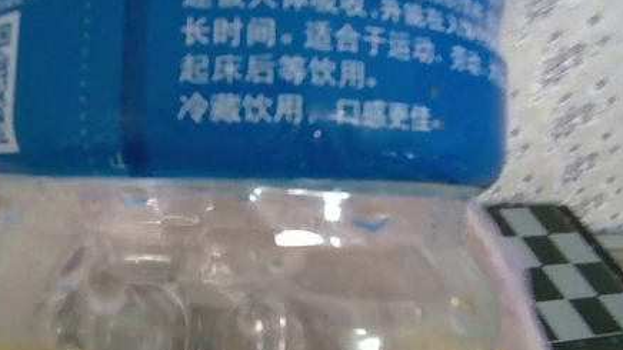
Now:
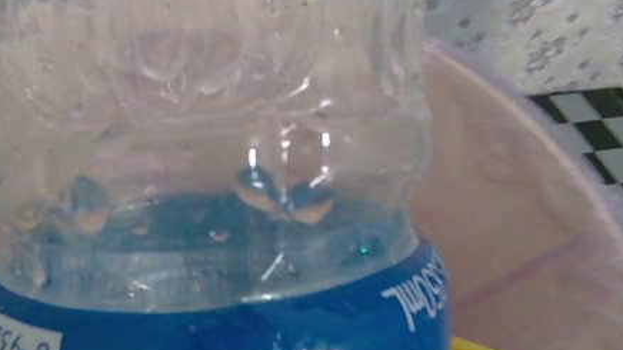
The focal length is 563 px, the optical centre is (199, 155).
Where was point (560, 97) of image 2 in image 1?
[508, 211]
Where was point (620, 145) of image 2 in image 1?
[566, 260]
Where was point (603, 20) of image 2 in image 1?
[544, 137]
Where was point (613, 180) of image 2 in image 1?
[557, 292]
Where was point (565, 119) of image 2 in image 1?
[513, 232]
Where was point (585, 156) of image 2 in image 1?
[532, 269]
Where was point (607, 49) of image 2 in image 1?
[550, 166]
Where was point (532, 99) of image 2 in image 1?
[481, 208]
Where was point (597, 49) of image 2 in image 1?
[541, 165]
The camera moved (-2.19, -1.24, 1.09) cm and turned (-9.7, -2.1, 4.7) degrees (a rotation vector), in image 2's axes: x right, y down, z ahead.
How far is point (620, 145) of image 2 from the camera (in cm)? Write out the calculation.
In image 1: (566, 260)
Lens distortion: too large to triangulate
Depth by eye: about 57.5 cm
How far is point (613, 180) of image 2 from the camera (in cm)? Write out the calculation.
In image 1: (557, 292)
Lens distortion: too large to triangulate
Depth by eye: about 54.3 cm
